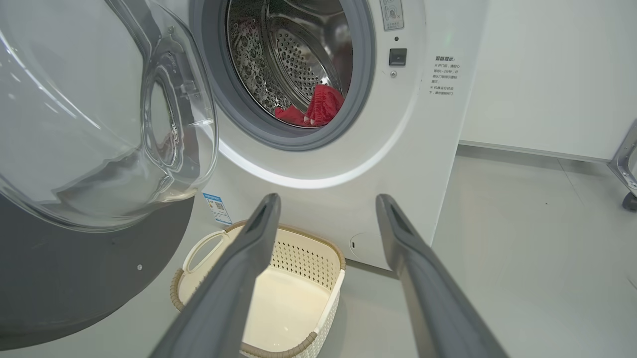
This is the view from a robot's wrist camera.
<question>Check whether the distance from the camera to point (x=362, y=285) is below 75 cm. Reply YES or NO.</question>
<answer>YES</answer>
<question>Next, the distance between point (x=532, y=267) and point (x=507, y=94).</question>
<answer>54.6 cm</answer>
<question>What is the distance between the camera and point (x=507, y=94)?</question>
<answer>75.5 cm</answer>
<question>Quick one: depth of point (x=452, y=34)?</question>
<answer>26.8 cm</answer>
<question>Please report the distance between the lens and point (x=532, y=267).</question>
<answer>55.1 cm</answer>
